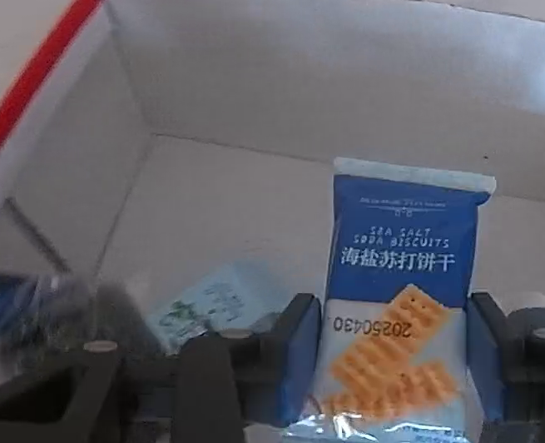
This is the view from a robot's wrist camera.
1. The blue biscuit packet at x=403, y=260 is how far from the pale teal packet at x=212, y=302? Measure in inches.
Around 4.8 inches.
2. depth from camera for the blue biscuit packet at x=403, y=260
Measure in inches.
Maybe 4.8 inches.
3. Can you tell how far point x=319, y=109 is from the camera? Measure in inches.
10.2 inches.
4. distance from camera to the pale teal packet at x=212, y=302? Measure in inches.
Looks like 9.1 inches.
